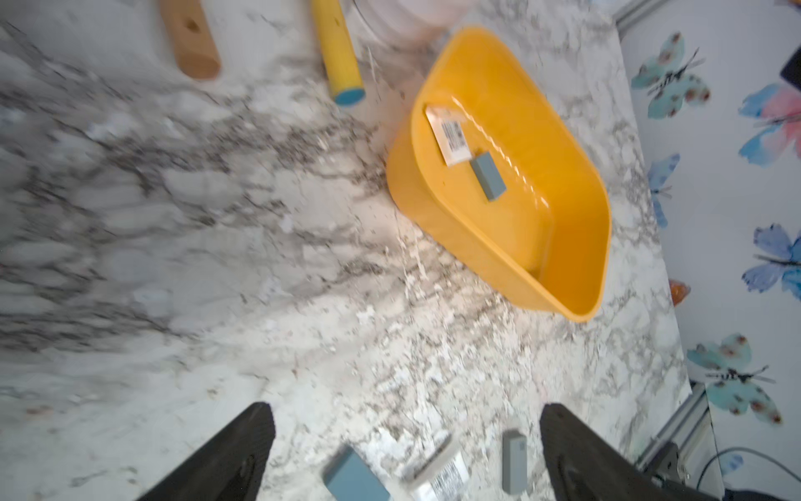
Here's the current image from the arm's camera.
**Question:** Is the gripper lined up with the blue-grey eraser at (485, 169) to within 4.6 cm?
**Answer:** Nope.

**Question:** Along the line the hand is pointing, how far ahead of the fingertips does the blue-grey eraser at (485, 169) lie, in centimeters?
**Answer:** 23.8

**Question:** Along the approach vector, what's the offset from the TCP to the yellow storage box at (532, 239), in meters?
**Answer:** 0.245

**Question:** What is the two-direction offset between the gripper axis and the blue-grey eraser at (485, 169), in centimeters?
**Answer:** 8.5 to the right, 3.0 up

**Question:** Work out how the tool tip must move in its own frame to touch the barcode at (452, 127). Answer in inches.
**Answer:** 1.9 to the right, 2.7 up, 9.4 forward

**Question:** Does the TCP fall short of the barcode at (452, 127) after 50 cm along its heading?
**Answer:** Nope.

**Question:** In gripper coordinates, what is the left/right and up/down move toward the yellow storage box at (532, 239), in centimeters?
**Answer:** 15.3 to the right, 4.7 down

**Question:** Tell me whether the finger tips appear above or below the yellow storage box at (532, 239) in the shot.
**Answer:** Below.

